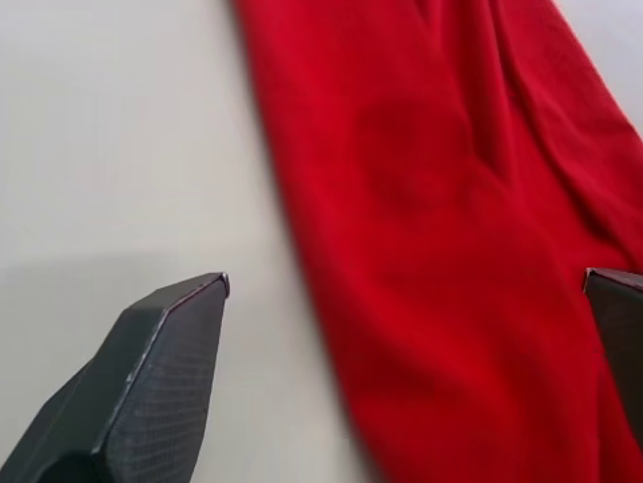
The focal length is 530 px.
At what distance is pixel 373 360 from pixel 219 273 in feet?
0.137

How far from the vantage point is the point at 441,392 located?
0.385 feet

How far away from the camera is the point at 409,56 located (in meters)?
0.184

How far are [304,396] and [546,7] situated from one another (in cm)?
21.8

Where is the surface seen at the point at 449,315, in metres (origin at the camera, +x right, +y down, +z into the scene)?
(0.033, 0.019, 0.135)

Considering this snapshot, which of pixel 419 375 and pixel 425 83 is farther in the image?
pixel 425 83

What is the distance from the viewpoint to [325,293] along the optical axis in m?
0.132

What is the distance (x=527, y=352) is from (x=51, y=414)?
10.9 centimetres

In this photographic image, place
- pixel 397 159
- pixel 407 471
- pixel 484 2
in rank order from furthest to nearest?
pixel 484 2
pixel 397 159
pixel 407 471

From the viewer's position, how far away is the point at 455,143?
169mm

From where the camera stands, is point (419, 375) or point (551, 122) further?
point (551, 122)

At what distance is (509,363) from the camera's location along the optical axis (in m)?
0.130

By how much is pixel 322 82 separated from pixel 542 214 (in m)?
0.090

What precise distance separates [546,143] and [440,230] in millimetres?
82

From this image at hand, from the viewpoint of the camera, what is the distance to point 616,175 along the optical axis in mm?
206

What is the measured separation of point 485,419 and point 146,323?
3.16 inches

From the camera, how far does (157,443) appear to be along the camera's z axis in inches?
2.66

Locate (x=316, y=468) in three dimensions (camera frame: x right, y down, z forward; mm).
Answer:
(-1, 49, 115)

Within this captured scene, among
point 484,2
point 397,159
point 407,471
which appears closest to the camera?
point 407,471

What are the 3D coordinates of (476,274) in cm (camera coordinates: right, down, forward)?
(4.3, 0.9, 14.5)

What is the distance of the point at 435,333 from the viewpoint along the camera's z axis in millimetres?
129

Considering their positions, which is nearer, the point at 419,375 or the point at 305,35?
the point at 419,375

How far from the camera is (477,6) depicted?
0.733ft
